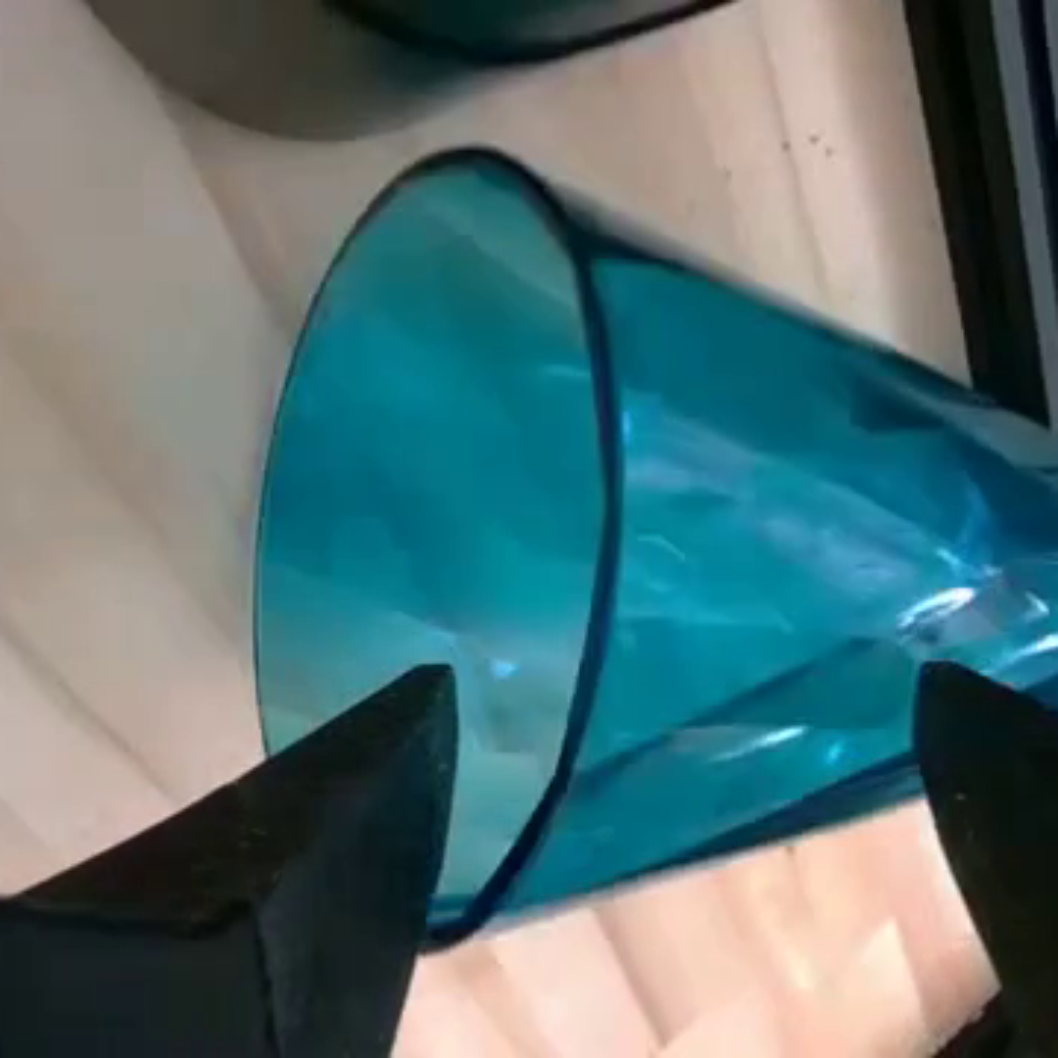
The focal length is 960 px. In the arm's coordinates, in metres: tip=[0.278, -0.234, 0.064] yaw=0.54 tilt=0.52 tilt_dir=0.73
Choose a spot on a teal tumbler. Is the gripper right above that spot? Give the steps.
Teal tumbler: at (662, 556)
Spot straight below the gripper: (475, 552)
Error right in the picture ≈ -0.010 m (measured in the arm's xy plane; from this camera angle, the point appears right of the landing spot)
Error up in the picture ≈ 0.020 m
Picture right, in the arm's axes = (cos(yaw), sin(yaw)) = (cos(0.54), sin(0.54)) = (0.858, 0.514)
Picture up, in the arm's axes = (-sin(yaw), cos(yaw)) = (-0.514, 0.858)
Move = error right × picture right + error up × picture up = -0.010 × (0.858, 0.514) + 0.020 × (-0.514, 0.858) = (-0.019, 0.012) m
Target = tip + move = (0.278, -0.234) + (-0.019, 0.012) = (0.259, -0.222) m
Length of the move = √((-0.019)² + 0.012²) = 0.022 m
Lined up (within 0.02 m)? 0.022 ≥ 0.02, so no
